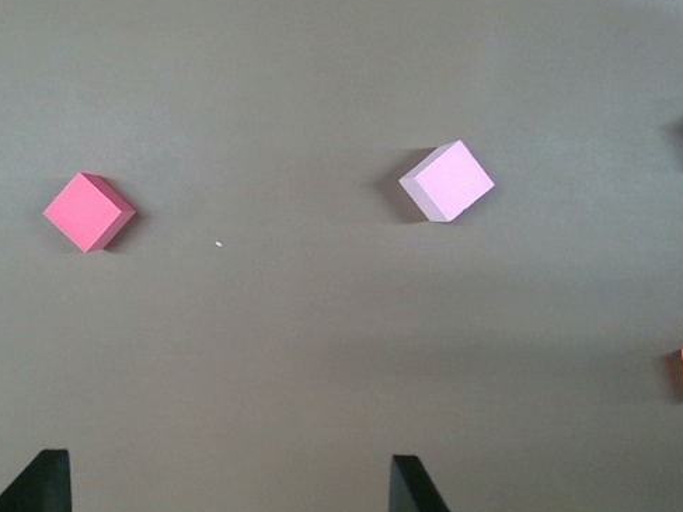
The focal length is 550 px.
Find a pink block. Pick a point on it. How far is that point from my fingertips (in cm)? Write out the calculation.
Where the fingertips would meet: at (231, 482), depth ≈ 16.4 cm
Pink block: at (87, 211), depth ≈ 55.9 cm
Ahead = object depth − fingertip depth = 55.9 − 16.4 = 39.5 cm
Right of the fingertips ≈ -17.2 cm
Down from the fingertips ≈ -13.0 cm
Total distance = √(ahead² + right² + down²) = √(39.5² + (-17.2)² + (-13.0)²) = 45.0 cm
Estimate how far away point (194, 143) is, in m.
0.61
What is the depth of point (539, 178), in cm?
61.8
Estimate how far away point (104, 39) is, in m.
0.60
